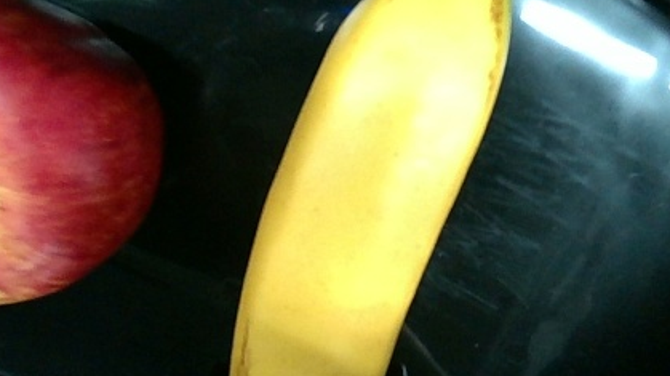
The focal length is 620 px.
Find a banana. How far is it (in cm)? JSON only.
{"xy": [400, 98], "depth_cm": 11.1}
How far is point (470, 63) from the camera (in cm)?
11.2
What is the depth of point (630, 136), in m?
0.18
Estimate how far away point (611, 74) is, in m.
0.18
